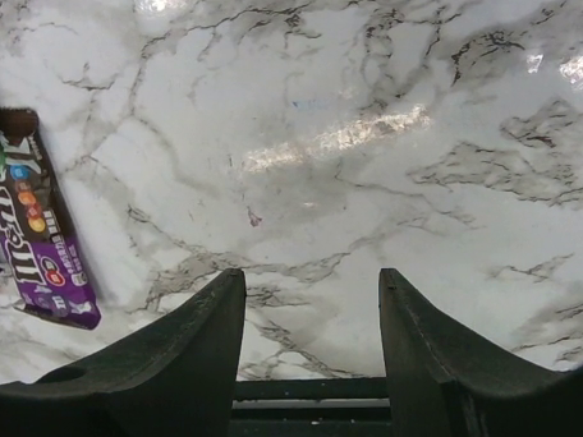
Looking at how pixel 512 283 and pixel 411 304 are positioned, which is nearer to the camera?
pixel 411 304

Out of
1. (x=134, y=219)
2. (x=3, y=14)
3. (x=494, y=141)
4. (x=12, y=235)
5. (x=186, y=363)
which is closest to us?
(x=186, y=363)

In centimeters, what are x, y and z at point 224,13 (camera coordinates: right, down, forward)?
(-2.6, -8.0, 19.8)

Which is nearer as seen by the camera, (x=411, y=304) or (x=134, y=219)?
(x=411, y=304)

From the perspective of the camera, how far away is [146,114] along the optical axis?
0.777 feet

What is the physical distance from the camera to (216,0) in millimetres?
196

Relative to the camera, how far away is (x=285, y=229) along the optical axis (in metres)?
0.243

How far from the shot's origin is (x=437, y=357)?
3.15 inches

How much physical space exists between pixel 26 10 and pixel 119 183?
3.44 inches

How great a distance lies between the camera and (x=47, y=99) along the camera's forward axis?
25.3cm

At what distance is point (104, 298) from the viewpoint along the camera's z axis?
32.1 centimetres

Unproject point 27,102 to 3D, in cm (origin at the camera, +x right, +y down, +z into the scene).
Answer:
(-13.1, -5.8, 25.9)

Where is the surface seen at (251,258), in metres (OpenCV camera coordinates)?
(-0.020, 0.021, 0.261)

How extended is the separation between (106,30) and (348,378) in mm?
215

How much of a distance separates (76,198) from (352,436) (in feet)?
0.709

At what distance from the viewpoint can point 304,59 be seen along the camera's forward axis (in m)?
0.196

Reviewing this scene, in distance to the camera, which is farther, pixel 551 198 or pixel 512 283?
pixel 512 283

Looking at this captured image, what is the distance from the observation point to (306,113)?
208 mm

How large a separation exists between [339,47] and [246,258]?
120 mm

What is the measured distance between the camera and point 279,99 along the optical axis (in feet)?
0.685

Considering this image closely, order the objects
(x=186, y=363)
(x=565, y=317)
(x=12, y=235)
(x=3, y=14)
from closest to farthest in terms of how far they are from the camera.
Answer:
(x=186, y=363) < (x=565, y=317) < (x=3, y=14) < (x=12, y=235)

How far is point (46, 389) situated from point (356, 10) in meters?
0.159

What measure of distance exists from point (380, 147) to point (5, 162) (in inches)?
7.66
